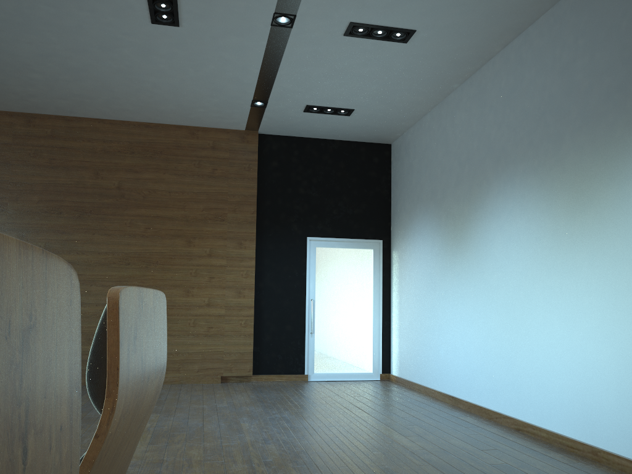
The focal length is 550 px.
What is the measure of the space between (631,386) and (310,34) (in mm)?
4056

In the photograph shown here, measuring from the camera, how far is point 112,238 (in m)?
7.64

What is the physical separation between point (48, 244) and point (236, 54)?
3.84 m

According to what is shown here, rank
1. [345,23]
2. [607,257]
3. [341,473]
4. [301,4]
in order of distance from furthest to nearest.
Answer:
[345,23]
[301,4]
[607,257]
[341,473]

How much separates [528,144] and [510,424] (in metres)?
2.60

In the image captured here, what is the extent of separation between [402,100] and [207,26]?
9.01ft

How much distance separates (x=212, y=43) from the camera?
5.48m

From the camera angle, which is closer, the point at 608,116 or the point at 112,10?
the point at 608,116

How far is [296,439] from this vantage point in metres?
4.55

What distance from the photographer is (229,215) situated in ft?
26.2

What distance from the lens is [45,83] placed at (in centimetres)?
652

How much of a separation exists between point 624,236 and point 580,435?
1569mm

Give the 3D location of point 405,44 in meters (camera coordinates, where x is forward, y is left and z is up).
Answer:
(5.43, -0.89, 2.17)

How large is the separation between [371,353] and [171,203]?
3.72m

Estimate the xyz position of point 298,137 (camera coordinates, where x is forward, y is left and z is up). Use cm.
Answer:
(841, 27, 192)

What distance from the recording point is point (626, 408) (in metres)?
3.77

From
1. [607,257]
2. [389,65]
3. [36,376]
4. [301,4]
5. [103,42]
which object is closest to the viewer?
[36,376]

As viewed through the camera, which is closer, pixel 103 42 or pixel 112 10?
pixel 112 10

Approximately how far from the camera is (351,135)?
27.3 ft

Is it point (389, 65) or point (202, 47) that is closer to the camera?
point (202, 47)

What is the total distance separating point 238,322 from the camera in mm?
7905

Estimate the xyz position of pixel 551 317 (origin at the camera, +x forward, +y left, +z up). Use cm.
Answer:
(461, -198, -47)

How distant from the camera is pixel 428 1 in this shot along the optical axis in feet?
15.3
